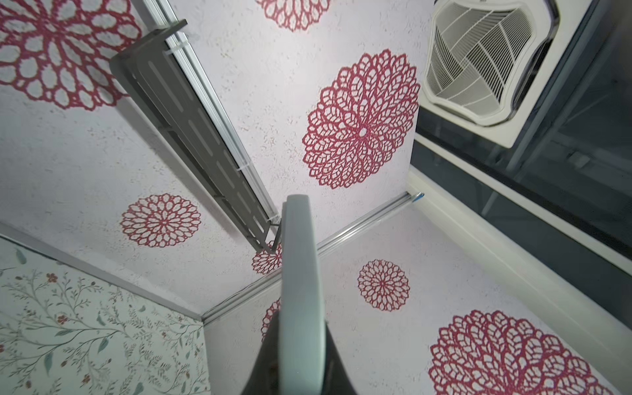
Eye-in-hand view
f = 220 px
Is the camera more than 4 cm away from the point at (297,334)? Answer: yep
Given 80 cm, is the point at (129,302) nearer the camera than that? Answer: yep
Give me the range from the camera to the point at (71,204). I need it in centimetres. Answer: 43.7 cm
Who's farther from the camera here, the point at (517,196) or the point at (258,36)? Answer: the point at (517,196)
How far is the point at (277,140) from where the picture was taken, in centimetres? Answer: 54.0 cm
